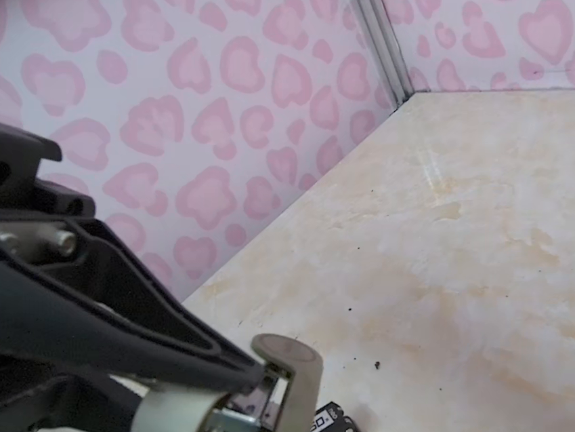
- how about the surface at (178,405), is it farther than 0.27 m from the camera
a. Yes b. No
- b
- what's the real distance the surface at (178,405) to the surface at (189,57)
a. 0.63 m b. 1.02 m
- a
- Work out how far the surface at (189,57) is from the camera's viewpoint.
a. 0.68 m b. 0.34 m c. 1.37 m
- a
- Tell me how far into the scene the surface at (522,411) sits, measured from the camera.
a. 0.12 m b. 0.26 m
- b
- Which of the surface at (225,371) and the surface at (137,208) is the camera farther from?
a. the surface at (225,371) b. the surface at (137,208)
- b
